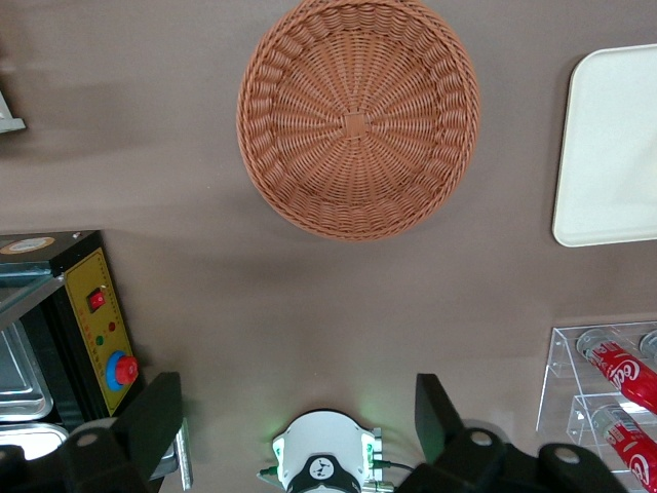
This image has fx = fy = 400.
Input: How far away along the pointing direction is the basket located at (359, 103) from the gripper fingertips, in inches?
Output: About 14.9 inches along the axis.
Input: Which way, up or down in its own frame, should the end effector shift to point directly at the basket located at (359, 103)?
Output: The gripper should go up.
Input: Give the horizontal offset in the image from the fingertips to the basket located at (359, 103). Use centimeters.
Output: It comes to 5.1 centimeters to the right.
